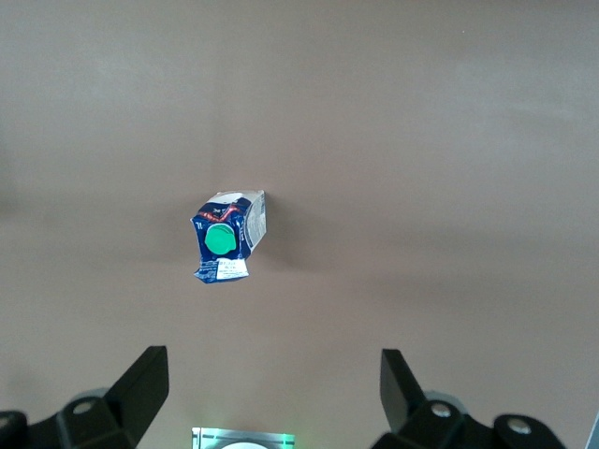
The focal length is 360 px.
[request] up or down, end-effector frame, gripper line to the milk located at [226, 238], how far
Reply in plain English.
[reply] Offset is 2.0 centimeters up.
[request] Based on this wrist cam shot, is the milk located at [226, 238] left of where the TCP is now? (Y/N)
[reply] Y
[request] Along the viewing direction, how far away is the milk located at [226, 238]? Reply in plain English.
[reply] Roughly 39.3 centimeters from the viewpoint.
